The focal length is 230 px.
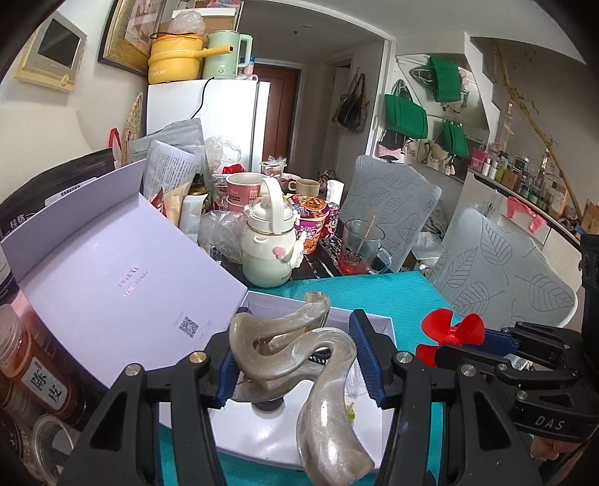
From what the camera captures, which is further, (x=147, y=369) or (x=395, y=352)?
(x=147, y=369)

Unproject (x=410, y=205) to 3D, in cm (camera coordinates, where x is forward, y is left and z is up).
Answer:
(72.6, -39.4, 16.6)

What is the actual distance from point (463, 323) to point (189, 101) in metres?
0.99

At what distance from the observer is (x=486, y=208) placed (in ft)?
3.80

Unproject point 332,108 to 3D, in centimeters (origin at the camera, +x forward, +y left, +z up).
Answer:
(250.4, -44.1, 184.3)

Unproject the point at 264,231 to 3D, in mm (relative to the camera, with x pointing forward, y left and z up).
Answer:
(362, 54, 34)

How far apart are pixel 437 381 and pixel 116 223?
0.33m

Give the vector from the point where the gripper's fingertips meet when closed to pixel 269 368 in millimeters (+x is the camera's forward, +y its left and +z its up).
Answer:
(-45, 12, -13)

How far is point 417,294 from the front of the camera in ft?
1.42

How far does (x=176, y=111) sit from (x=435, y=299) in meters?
1.04

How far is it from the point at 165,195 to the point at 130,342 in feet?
0.96

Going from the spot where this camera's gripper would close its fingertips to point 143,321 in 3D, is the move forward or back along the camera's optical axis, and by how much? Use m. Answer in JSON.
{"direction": "forward", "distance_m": 0.056}

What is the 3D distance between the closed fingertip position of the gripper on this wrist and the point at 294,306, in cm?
20.1

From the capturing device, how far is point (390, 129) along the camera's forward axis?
5.379 ft

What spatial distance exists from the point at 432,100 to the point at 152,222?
8.347 ft

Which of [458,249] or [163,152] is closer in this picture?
[163,152]

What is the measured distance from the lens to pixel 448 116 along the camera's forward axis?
69.77 inches

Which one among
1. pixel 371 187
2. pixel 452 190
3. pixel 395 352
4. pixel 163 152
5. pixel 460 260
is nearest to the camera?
pixel 395 352

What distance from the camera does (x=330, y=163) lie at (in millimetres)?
2720

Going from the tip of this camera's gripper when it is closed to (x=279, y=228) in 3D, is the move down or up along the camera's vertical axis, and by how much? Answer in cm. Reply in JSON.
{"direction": "up", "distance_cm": 7.3}

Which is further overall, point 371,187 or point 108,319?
point 371,187

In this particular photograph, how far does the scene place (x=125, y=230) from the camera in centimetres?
22.1

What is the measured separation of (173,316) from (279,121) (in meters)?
3.96

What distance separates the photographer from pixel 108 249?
19.3cm

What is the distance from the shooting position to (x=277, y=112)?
3.34 meters

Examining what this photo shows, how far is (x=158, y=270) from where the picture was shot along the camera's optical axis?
23.3 centimetres

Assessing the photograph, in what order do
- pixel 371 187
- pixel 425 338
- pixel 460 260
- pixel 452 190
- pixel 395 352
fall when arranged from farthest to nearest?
pixel 452 190 → pixel 371 187 → pixel 460 260 → pixel 425 338 → pixel 395 352
